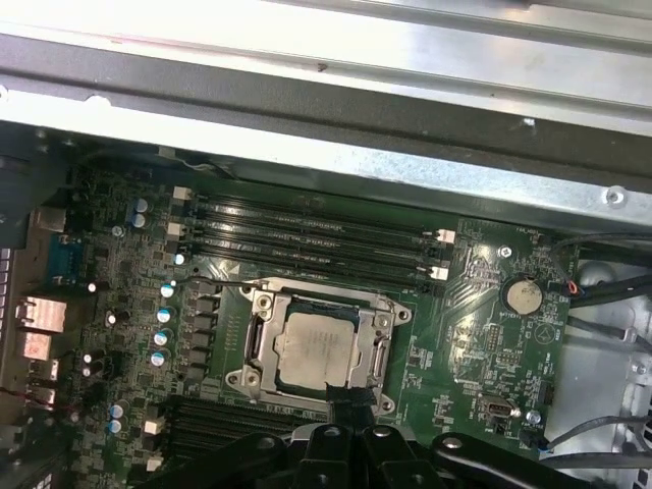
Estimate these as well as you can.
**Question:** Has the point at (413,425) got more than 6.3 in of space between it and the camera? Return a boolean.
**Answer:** true

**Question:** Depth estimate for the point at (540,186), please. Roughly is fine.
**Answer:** 3 in

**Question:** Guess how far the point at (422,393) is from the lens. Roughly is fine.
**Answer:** 10 in

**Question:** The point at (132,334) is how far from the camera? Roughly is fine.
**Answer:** 10 in

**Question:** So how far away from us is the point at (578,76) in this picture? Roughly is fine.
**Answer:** 10 in

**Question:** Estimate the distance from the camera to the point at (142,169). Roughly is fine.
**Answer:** 10 in

